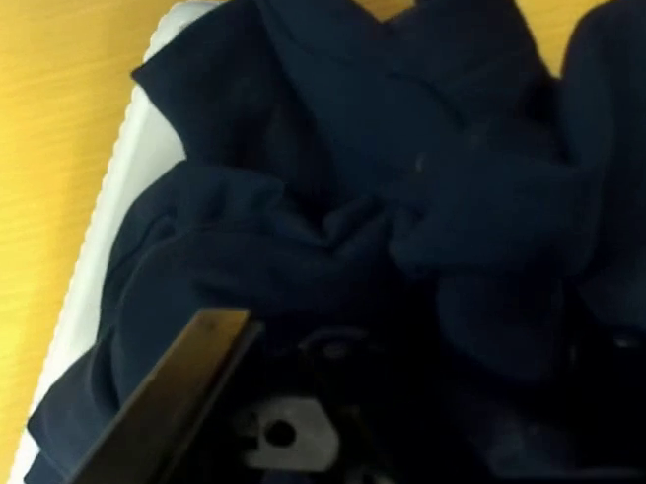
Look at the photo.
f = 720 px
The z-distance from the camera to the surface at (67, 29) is 367 mm.
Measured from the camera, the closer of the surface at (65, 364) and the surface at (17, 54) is the surface at (65, 364).
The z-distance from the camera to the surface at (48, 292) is 402 mm.
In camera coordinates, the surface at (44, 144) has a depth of 381 mm.
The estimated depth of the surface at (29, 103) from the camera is 375 mm.
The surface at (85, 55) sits 371 mm from the camera.
